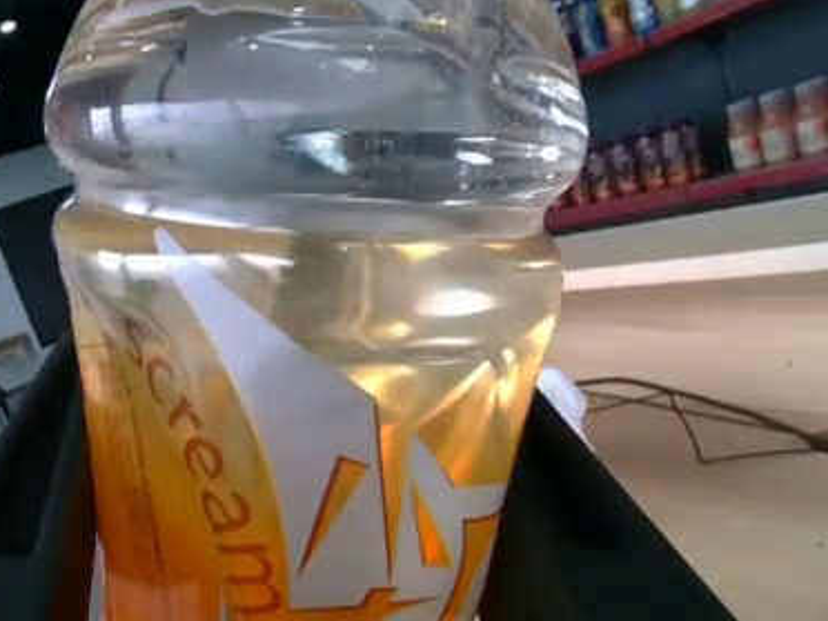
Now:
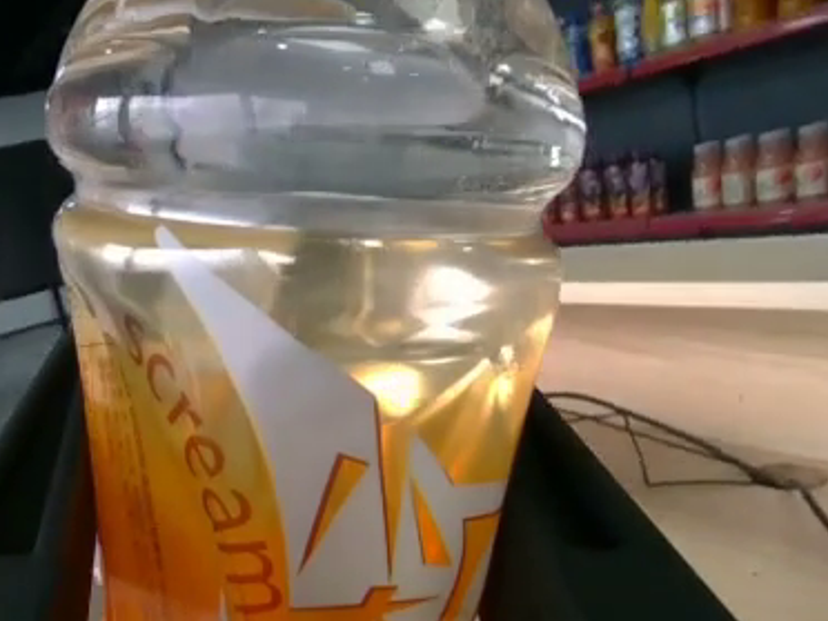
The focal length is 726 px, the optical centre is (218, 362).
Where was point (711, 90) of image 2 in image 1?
[736, 48]
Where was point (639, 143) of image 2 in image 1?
[668, 111]
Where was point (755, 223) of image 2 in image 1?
[803, 176]
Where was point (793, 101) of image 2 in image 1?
[825, 47]
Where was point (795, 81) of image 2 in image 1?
[825, 26]
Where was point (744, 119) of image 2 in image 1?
[775, 72]
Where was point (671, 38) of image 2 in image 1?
[686, 2]
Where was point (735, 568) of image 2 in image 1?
[799, 540]
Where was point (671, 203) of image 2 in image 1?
[708, 168]
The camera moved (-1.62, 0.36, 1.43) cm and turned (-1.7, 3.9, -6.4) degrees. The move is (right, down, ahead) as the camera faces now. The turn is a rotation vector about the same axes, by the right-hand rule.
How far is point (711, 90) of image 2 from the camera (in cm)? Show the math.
Match in image 1: (736, 48)
Lens distortion: too large to triangulate
Depth ≈ 184.2 cm
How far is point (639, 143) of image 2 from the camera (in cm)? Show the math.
Match in image 1: (668, 111)
Lens distortion: small
With the camera's turn undone = (668, 111) rotated by (1.7, -3.9, 6.4) degrees = (631, 145)
Parallax in x = 631 − 639 = -8 px, too small to triangulate
Depth ≈ 203.5 cm
